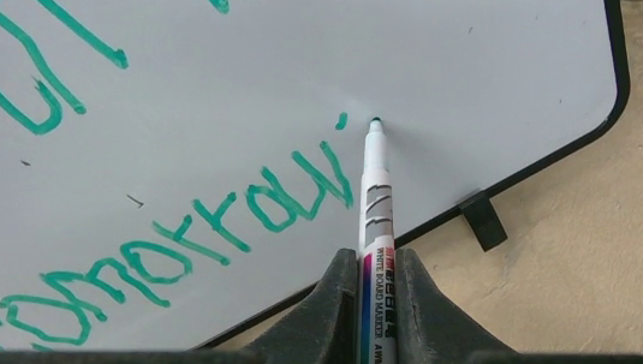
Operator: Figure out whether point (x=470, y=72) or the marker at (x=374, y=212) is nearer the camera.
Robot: the marker at (x=374, y=212)
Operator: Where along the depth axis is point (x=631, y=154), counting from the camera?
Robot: roughly 24.1 cm
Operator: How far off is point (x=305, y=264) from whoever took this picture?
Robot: roughly 22.5 cm
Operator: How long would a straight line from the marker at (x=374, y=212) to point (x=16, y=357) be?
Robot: roughly 12.5 cm
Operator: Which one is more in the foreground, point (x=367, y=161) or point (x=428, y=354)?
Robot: point (x=428, y=354)
